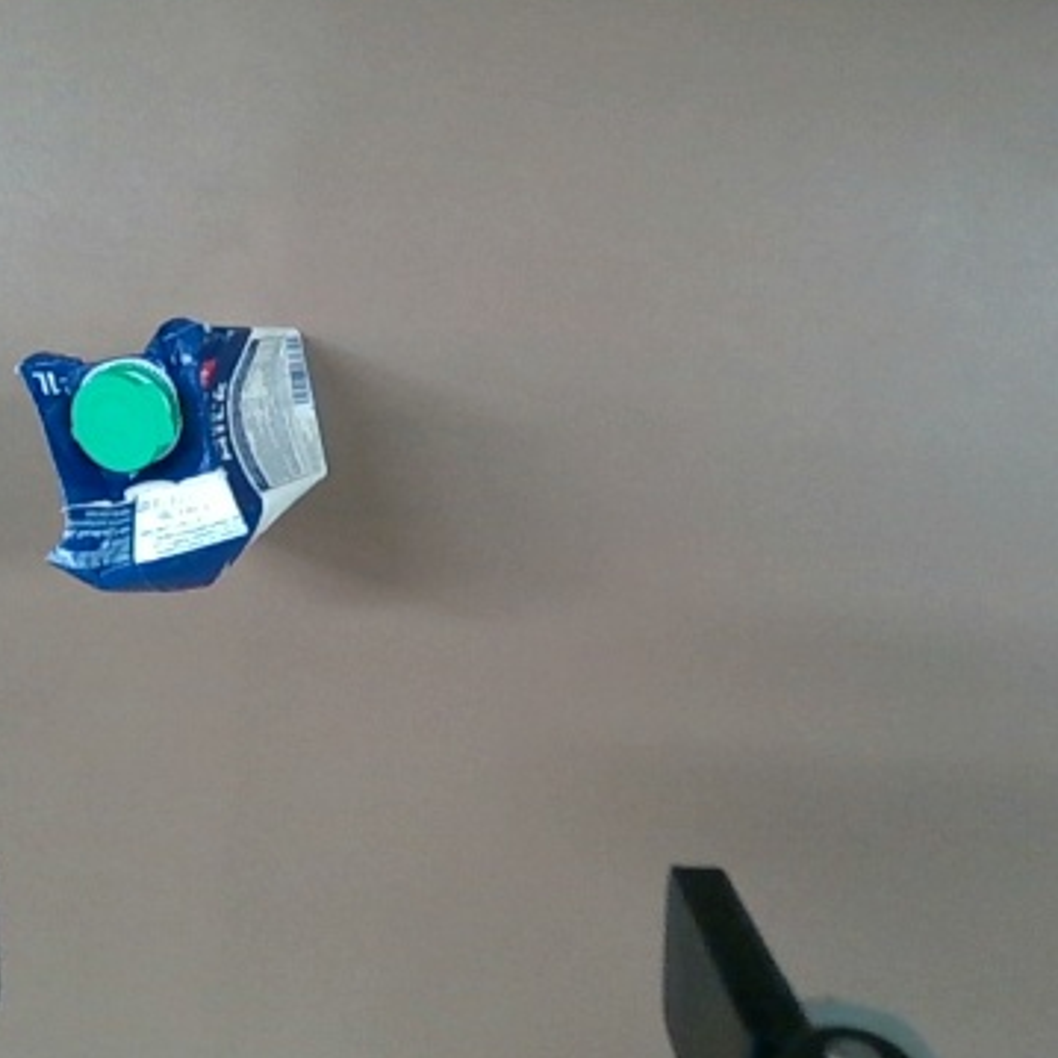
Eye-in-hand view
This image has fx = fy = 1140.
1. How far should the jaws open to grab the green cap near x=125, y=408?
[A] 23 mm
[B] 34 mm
B
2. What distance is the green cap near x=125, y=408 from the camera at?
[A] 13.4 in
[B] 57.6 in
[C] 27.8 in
A
